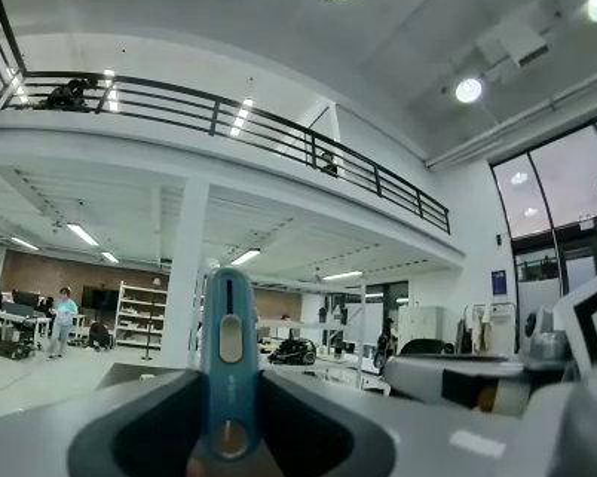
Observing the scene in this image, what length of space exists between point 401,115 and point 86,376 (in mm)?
7775

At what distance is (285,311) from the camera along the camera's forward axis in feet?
20.371

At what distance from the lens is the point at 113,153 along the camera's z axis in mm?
1417

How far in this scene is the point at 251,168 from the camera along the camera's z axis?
2104 millimetres

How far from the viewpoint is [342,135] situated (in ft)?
12.052

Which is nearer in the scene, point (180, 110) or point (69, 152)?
point (69, 152)

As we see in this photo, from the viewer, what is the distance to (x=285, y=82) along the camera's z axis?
4390 mm

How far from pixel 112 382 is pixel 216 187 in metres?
1.709

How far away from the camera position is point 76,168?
4.345 feet

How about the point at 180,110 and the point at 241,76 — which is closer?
the point at 180,110

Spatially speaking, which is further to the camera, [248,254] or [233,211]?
[248,254]

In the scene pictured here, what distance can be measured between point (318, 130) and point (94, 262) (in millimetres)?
6416

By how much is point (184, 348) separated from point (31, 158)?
84.98 inches

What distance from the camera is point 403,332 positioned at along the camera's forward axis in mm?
4836

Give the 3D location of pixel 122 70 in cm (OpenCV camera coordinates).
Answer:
(-342.7, -386.8, 333.8)

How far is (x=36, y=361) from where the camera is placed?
1.726m

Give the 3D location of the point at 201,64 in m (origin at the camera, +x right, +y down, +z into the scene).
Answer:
(-1.738, -3.707, 3.830)
